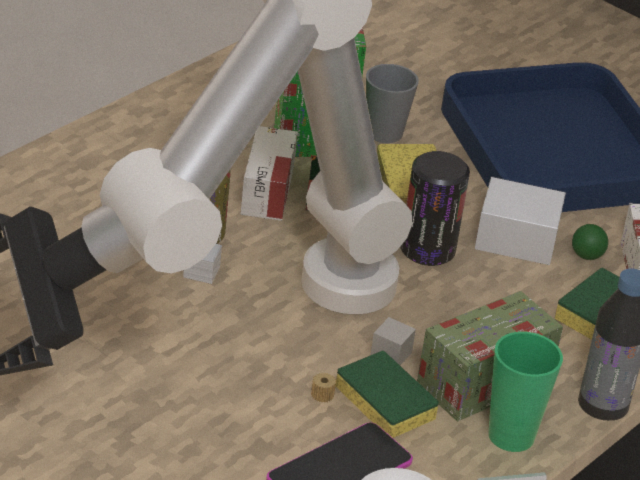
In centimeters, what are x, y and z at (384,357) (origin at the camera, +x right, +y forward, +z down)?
(6.9, 212.2, 12.6)

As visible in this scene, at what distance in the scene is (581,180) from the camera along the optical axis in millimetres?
2466

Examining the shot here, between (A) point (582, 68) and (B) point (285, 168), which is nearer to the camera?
(B) point (285, 168)

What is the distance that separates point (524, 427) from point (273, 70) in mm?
456

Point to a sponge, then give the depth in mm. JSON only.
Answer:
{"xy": [386, 394], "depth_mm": 2075}

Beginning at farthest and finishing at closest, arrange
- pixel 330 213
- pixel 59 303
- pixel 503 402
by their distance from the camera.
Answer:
1. pixel 330 213
2. pixel 503 402
3. pixel 59 303

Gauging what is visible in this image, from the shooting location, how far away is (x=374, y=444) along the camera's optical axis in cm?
203.7

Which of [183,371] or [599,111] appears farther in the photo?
[599,111]

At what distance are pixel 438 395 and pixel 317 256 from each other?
23.6cm

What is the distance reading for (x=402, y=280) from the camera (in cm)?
227.4

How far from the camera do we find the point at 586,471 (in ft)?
10.69

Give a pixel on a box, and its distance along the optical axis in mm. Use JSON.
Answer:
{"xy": [519, 221], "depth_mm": 2298}

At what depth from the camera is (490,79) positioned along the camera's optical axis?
2589mm

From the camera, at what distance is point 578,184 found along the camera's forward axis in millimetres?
2398

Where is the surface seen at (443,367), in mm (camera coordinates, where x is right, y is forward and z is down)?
(129, 2079, 134)

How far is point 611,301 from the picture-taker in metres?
2.05

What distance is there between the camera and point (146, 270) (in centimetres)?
224.2

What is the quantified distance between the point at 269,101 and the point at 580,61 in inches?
35.26

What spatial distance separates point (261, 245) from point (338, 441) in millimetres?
343
